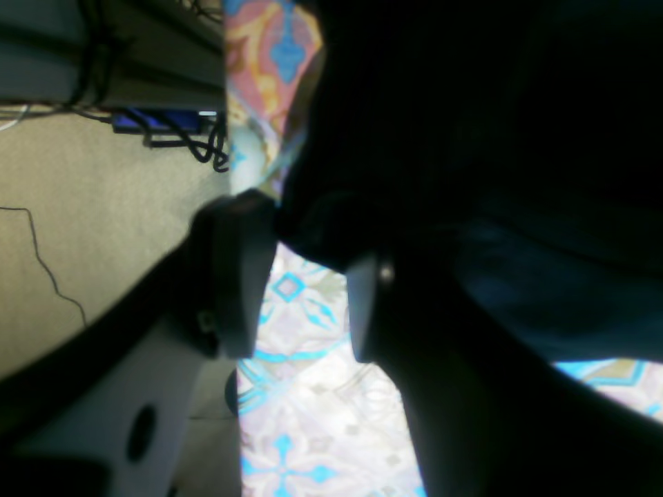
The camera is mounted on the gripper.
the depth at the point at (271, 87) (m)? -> 0.151 meters
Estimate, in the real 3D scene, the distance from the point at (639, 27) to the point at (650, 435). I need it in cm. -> 15.1 centimeters
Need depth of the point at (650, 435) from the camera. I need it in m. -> 0.050 meters
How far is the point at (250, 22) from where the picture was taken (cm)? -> 14.3 centimeters
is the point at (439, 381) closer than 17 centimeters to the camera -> yes
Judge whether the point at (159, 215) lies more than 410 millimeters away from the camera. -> yes
